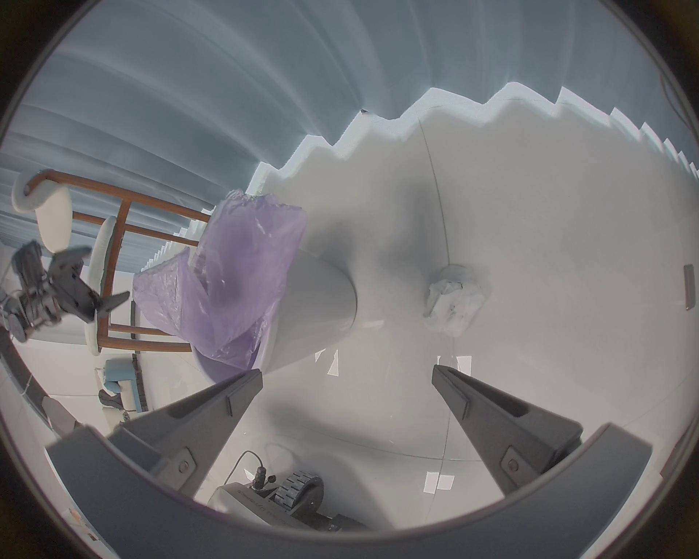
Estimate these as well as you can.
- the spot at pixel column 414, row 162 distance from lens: 35.1 cm.
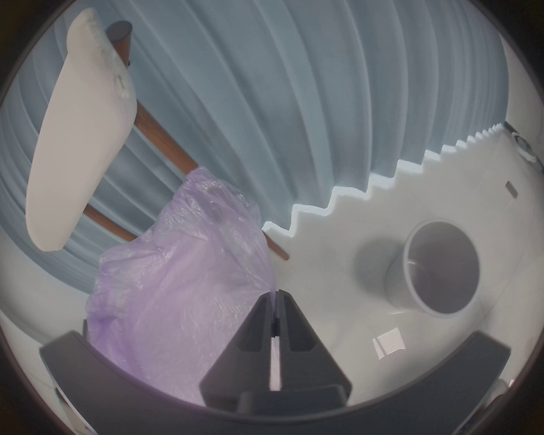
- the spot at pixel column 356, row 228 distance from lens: 55.3 cm.
